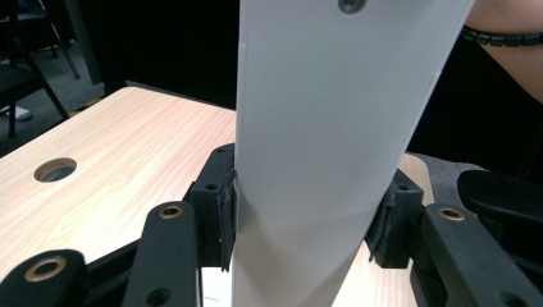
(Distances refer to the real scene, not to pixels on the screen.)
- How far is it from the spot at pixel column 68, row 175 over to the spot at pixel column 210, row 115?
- About 0.240 m
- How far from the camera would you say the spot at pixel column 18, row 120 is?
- About 1.427 m
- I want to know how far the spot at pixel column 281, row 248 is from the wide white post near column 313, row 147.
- About 0.039 m
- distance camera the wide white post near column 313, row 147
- About 0.072 m
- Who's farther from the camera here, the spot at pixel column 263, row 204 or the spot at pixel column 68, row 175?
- The spot at pixel column 68, row 175
